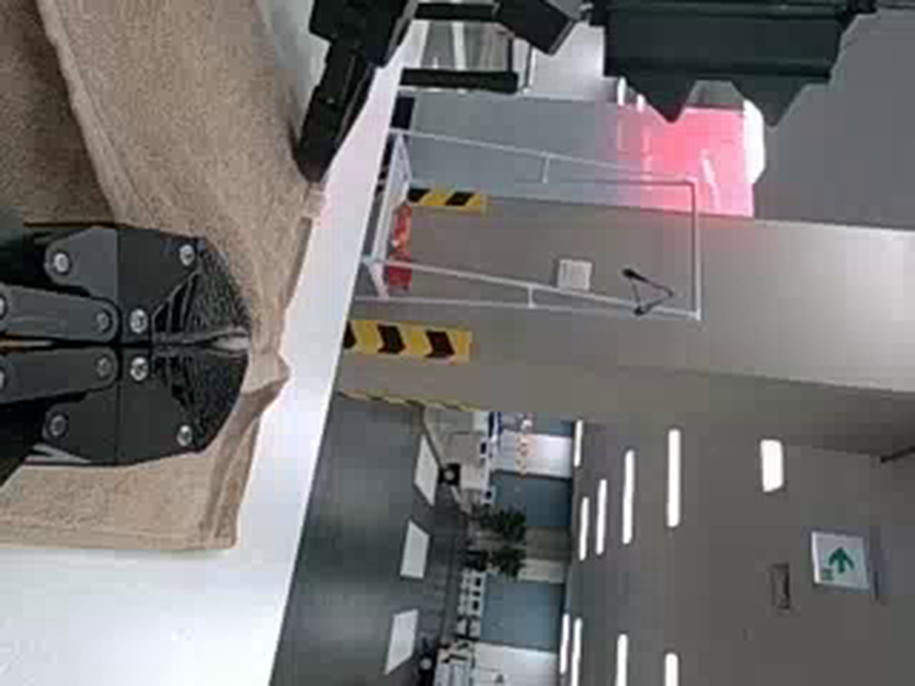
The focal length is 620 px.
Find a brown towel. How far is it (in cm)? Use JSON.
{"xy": [175, 92], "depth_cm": 30.3}
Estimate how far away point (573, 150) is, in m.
2.652
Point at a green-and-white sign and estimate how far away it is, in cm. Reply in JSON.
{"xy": [839, 550], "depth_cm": 279.5}
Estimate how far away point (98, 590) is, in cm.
29.4
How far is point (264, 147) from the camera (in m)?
0.421
